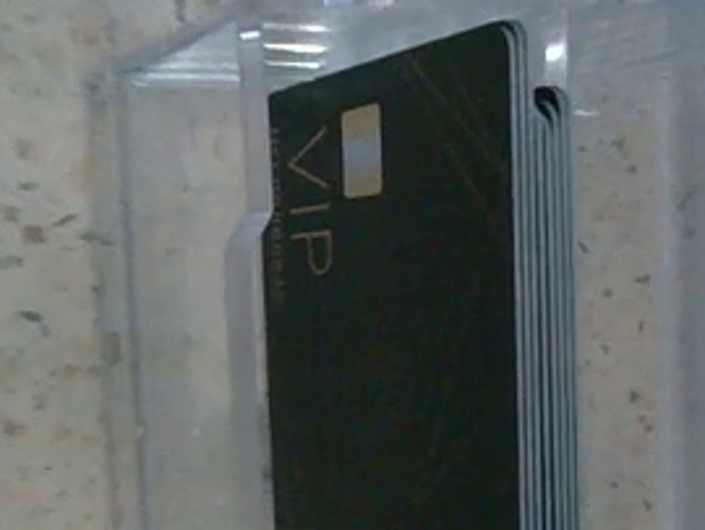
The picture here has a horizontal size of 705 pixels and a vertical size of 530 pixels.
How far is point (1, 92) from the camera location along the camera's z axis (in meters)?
0.15

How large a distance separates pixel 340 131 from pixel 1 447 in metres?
0.07

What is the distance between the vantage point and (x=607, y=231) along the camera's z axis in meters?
0.17

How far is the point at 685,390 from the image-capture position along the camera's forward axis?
0.17 m

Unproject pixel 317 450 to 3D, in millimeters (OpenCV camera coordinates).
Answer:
(-5, 25, 139)

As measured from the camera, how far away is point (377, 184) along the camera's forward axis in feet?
0.42

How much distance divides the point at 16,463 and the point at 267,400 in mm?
37

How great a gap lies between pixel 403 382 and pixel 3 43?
7.7 centimetres

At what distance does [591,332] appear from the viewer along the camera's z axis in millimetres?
168

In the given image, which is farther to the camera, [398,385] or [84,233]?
[84,233]

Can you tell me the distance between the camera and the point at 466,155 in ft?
0.37

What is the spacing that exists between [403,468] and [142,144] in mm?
64

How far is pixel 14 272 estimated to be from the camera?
0.498 ft

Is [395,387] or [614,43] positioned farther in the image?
[614,43]

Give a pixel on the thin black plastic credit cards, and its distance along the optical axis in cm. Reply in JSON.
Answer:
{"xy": [413, 434], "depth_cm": 12.1}

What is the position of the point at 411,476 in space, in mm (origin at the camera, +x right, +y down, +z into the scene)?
(7, 26, 122)

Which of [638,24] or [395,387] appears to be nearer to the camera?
[395,387]

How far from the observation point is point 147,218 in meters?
0.15
